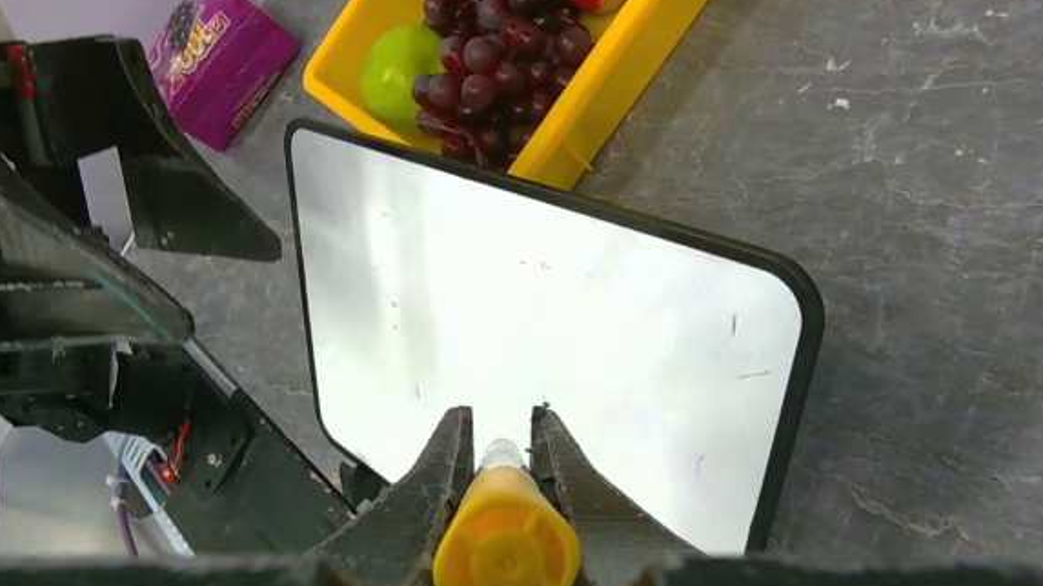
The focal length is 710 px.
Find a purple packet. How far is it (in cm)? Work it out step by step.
Position in the image: (219, 55)
Opposite edges: (166, 24), (262, 98)
Size in pixels = √((262 − 166)² + (98 − 24)²) = 121 px
Real size ≈ 11.4 cm
Distance = focal length × real size / size in pixels = 710 × 11.4 / 121 = 66.9 cm
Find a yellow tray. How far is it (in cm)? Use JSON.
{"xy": [636, 40], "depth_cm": 40.2}
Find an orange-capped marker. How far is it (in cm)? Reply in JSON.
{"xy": [506, 565], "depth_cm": 7.4}
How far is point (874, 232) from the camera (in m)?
0.345
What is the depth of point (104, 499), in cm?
63.1
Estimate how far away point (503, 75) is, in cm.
42.5
